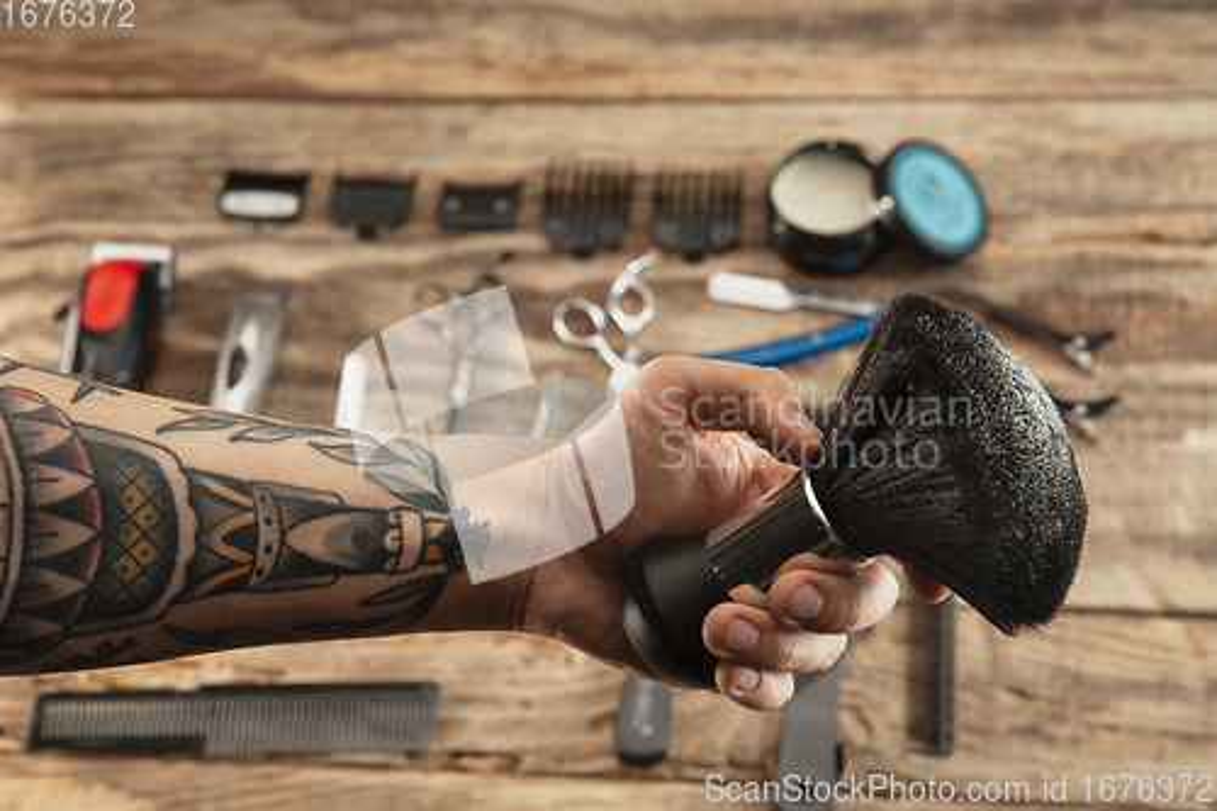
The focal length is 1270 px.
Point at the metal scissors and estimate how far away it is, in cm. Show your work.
Pixel: (463, 330)
Opposite edges: (449, 432), (488, 259)
Size in pixels = sqrt((488 - 449)^2 + (432 - 259)^2) = 177 px
Actual size ≈ 8.6 cm
Distance from the camera = focal length * actual size / size in pixels = 1270 * 8.6 / 177 = 61.7 cm
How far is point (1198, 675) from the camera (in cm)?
55.0
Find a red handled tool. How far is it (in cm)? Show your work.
Pixel: (118, 312)
Opposite edges: (91, 378), (144, 247)
Size in pixels = sqrt((144 - 91)^2 + (378 - 247)^2) = 141 px
Actual size ≈ 6.8 cm
Distance from the camera = focal length * actual size / size in pixels = 1270 * 6.8 / 141 = 61.2 cm
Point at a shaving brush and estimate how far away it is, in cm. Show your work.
Pixel: (894, 493)
Opposite edges: (621, 614), (1060, 420)
Size in pixels = sqrt((1060 - 621)^2 + (614 - 420)^2) = 480 px
Actual size ≈ 15.5 cm
Distance from the camera = focal length * actual size / size in pixels = 1270 * 15.5 / 480 = 41.0 cm
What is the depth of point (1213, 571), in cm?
57.1
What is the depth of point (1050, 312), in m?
0.628
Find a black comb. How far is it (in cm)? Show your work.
Pixel: (244, 722)
Opposite edges: (35, 722), (434, 717)
Size in pixels = sqrt((434 - 35)^2 + (722 - 717)^2) = 399 px
Actual size ≈ 17.1 cm
Distance from the camera = focal length * actual size / size in pixels = 1270 * 17.1 / 399 = 54.4 cm
